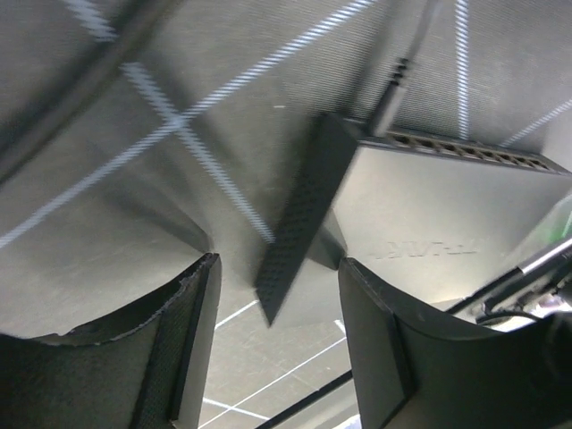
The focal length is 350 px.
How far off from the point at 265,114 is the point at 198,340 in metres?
0.077

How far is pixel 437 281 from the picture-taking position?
20.2 cm

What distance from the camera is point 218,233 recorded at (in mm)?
147

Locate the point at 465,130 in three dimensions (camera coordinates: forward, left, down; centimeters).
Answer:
(16.5, -8.5, -4.1)

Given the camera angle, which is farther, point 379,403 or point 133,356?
point 379,403

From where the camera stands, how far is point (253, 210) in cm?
14.6

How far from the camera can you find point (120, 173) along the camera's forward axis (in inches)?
4.46

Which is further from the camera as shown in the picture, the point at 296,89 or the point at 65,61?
the point at 296,89

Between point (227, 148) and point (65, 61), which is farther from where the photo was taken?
point (227, 148)

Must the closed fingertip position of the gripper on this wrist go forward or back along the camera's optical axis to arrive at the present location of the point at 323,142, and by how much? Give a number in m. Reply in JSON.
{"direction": "back", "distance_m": 0.019}

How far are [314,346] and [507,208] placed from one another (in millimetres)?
158

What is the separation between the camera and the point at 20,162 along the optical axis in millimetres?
99

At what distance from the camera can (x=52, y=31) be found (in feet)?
0.272

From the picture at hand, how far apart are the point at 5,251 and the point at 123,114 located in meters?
0.063

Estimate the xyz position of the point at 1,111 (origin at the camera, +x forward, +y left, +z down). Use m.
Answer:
(0.089, 0.074, -0.027)

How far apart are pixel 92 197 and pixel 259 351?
0.156 metres

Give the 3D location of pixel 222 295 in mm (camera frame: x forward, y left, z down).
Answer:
(176, 32, 40)

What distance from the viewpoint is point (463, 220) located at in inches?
6.58

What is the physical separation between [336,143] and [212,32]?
0.053 meters

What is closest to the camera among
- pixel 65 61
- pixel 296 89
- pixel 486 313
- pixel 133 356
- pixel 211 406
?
pixel 133 356

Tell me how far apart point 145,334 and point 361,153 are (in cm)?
8.2

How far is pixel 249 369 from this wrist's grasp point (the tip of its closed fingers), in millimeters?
129

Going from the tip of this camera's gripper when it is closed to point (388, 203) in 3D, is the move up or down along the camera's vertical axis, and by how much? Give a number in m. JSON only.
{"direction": "up", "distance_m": 0.023}

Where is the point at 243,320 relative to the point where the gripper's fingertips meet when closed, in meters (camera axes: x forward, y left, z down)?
(0.049, 0.021, 0.041)

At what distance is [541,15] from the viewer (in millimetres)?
138

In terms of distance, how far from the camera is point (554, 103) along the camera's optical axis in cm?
17.8

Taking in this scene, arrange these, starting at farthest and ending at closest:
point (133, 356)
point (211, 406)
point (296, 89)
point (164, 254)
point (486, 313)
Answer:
point (486, 313) > point (211, 406) > point (164, 254) > point (296, 89) > point (133, 356)
